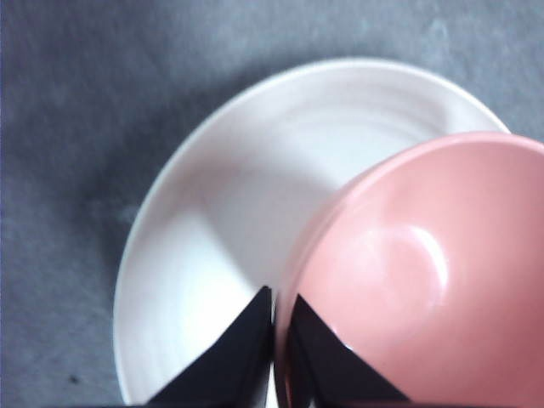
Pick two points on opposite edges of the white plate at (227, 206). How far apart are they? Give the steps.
Physical size: about 15.3 cm
Opposite edges: (114, 305), (427, 72)
Size in pixels = sqrt((427 - 114)^2 + (305 - 72)^2) = 390 px
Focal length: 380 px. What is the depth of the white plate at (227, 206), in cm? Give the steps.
Distance from the camera = focal length * physical size / size in pixels = 380 * 15.3 / 390 = 14.9 cm
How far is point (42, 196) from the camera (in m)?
0.15
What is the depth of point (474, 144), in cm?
11.2
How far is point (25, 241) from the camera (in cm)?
15.1
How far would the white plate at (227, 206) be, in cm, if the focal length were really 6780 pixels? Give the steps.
Distance from the camera = focal length * physical size / size in pixels = 6780 * 15.3 / 390 = 266.0 cm
